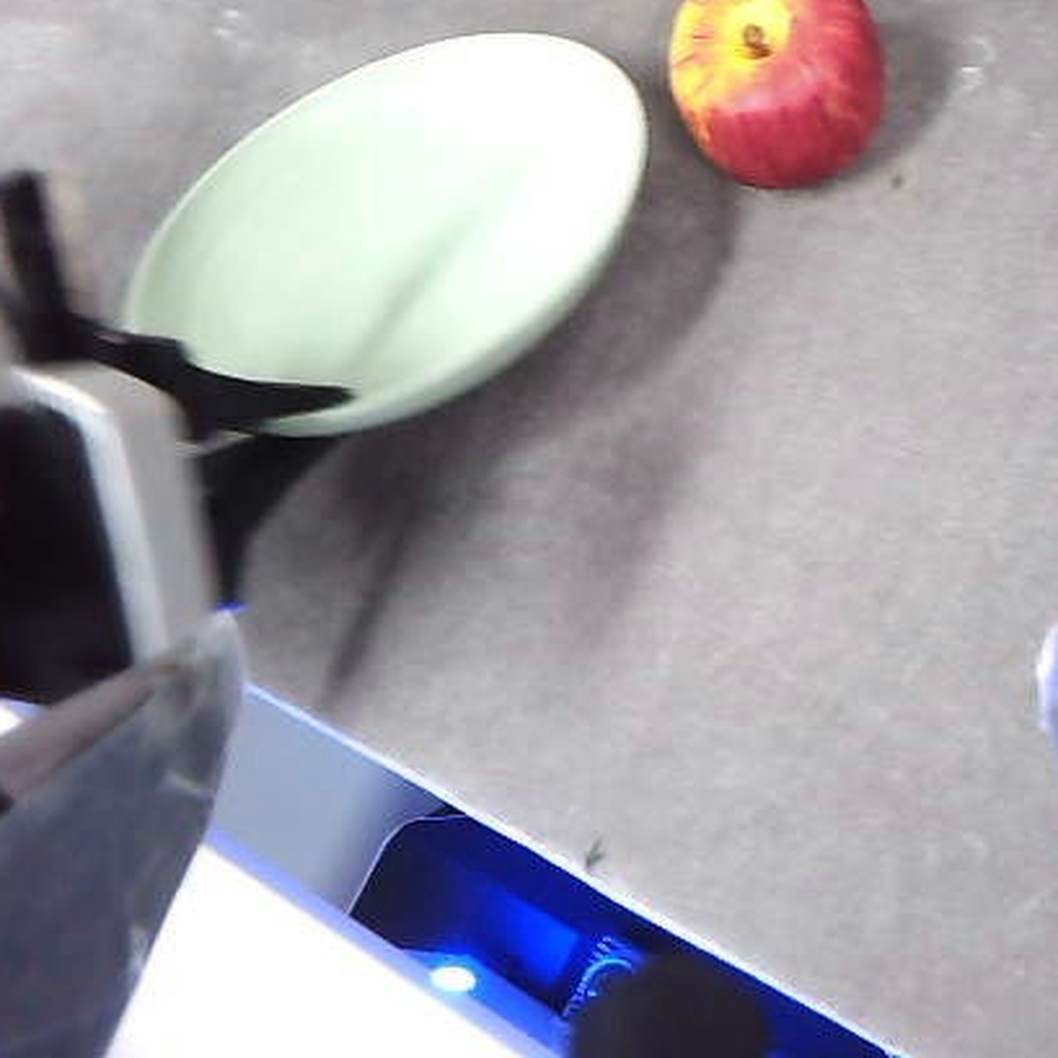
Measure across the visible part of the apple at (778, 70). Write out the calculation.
Actual size ≈ 7.0 cm
Endpoints: (670, 80), (884, 62)
Size in the image = √((884 − 670)² + (80 − 62)²) = 215 px
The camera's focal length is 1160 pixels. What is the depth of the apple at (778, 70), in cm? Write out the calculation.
Distance from the camera = focal length × actual size ÷ size in the image = 1160 × 7.0 ÷ 215 = 37.8 cm
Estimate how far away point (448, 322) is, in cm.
42.0
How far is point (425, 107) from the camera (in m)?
0.459
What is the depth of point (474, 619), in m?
0.401
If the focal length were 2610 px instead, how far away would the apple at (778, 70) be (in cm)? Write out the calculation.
Distance from the camera = focal length × actual size ÷ size in the image = 2610 × 7.0 ÷ 215 = 85.0 cm
